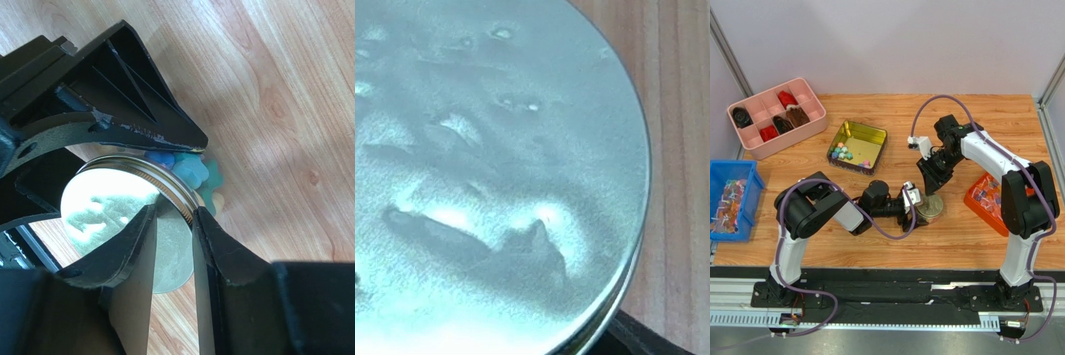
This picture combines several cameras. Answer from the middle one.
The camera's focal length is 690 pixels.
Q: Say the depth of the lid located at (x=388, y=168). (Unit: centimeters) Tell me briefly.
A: About 9.4 centimetres from the camera.
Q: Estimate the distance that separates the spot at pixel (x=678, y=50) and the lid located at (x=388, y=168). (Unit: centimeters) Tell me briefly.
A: 12.6 centimetres
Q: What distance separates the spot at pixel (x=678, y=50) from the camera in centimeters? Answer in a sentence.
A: That's 20.1 centimetres.
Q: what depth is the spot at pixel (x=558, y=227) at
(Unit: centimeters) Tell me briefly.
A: About 9.3 centimetres.
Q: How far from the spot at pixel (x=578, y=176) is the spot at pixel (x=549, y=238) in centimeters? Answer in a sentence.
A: The distance is about 1.0 centimetres.
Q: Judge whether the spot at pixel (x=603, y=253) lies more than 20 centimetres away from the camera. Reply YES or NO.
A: NO
